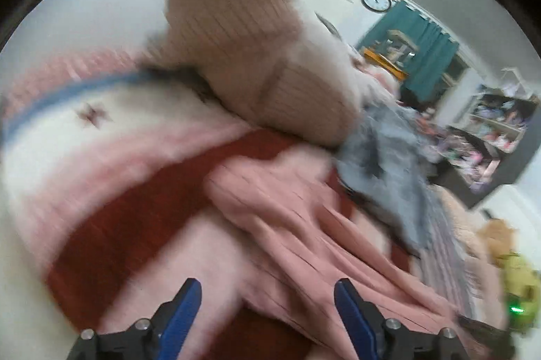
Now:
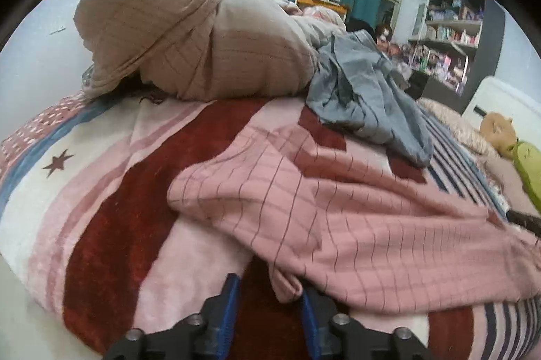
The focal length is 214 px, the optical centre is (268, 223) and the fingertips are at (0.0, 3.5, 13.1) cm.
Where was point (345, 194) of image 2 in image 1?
[344, 261]
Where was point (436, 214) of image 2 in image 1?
[412, 303]
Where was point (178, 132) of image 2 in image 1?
[215, 145]
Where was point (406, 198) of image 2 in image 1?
[391, 281]
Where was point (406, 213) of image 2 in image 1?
[388, 294]
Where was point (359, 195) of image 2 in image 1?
[354, 266]
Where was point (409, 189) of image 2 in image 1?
[395, 274]
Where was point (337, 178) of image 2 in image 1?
[339, 243]
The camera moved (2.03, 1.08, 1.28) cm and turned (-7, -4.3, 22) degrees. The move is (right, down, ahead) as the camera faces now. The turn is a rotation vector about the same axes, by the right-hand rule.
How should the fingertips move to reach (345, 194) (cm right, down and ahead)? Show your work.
Match in image 1: (344, 261)
Lens distortion: small
Corrected for the turn = (344, 261) rotated by (7, 4.3, -22) degrees = (366, 201)
Disparity in x = 366 - 345 = 21 px
Pixels from centre = 366 - 268 = 98 px
Depth = (focal length * move right - pixels from centre * move ahead) / disparity = (214 * 2.03 - 98 * 1.28) / 21 = (434.42 - 125.44) / 21 = 308.98 / 21 = 14.7 cm
Right of the camera: about 5.6 cm
Down from the camera: about -2.1 cm
Offset = (right, down, depth) - fingertips = (5.6, -2.1, 14.7) - (0.0, 3.5, 13.1) = (5.6, -5.6, 1.6) cm
Between the fingers? no
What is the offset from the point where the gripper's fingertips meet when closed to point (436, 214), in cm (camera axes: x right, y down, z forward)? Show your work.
Match in image 1: (412, 303)
Lens distortion: too large to triangulate
Depth by eye: about 16.8 cm
Right of the camera: about 17.1 cm
Down from the camera: about -0.9 cm
Offset = (right, down, depth) - fingertips = (17.1, -0.9, 16.8) - (0.0, 3.5, 13.1) = (17.1, -4.4, 3.7) cm
Between the fingers? no
